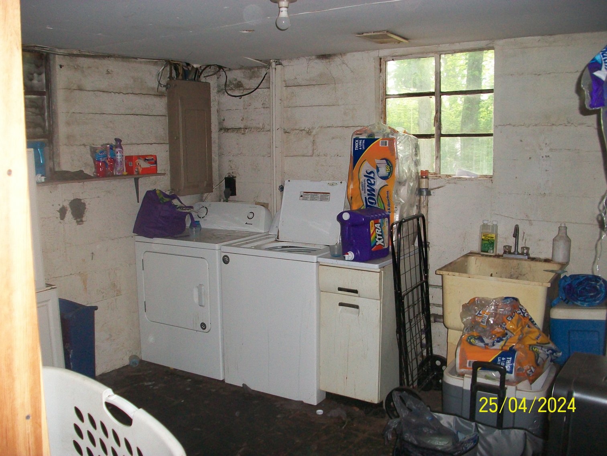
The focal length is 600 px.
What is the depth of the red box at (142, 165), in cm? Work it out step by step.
Edges: (125, 165), (157, 164)
True size ≈ 21.5 cm
Size in pixels = √((157 − 125)² + (165 − 164)²) = 32 px
Distance = focal length × true size ÷ size in pixels = 600 × 21.5 ÷ 32 = 403.1 cm
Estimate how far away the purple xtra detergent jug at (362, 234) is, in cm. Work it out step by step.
Edges: (363, 208), (363, 262)
True size ≈ 30.7 cm
Size in pixels = 262 − 208 = 54 px
Distance = focal length × true size ÷ size in pixels = 600 × 30.7 ÷ 54 = 341.1 cm
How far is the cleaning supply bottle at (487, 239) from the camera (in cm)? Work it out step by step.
Edges: (487, 219), (485, 254)
True size ≈ 21.2 cm
Size in pixels = √((487 − 485)² + (254 − 219)²) = 35 px
Distance = focal length × true size ÷ size in pixels = 600 × 21.2 ÷ 35 = 363.4 cm
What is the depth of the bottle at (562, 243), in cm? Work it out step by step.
Edges: (563, 222), (560, 263)
True size ≈ 24.1 cm
Size in pixels = √((563 − 560)² + (263 − 222)²) = 41 px
Distance = focal length × true size ÷ size in pixels = 600 × 24.1 ÷ 41 = 352.7 cm
